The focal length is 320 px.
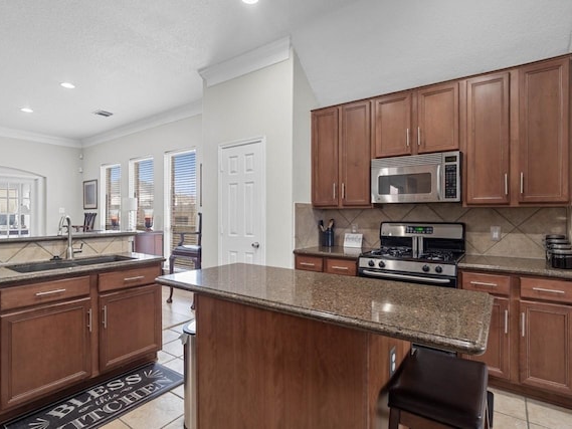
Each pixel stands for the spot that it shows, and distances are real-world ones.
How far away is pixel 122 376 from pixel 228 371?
1607mm

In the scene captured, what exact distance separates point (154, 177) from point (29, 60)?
2581 mm

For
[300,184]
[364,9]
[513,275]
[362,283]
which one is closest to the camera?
[362,283]

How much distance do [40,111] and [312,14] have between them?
17.5 feet

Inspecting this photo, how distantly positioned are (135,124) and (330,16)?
4.94 m

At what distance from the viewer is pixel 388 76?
3163 millimetres

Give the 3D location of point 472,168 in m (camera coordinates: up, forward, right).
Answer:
(0.40, 2.75, 1.61)

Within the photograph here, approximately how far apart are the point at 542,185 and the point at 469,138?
66 centimetres

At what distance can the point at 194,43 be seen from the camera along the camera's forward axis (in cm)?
342

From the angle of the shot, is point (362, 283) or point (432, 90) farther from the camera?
point (432, 90)

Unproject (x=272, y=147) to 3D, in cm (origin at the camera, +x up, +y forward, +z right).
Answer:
(74, 352, -14)

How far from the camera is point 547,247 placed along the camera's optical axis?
2540mm

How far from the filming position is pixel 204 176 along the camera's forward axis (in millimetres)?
4140

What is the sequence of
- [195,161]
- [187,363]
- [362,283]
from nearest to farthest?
[362,283] < [187,363] < [195,161]

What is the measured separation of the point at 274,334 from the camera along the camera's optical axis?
1.38 meters

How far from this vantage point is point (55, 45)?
11.5 ft

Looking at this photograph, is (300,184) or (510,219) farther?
(300,184)

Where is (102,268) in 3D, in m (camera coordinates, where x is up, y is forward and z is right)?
(-0.41, 2.46, -1.39)

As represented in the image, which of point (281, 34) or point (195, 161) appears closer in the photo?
point (281, 34)

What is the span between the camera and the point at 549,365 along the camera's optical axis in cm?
219

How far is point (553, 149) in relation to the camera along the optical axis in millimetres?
2408

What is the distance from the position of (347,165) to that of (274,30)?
1530mm

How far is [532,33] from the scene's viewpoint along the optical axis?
97.4 inches
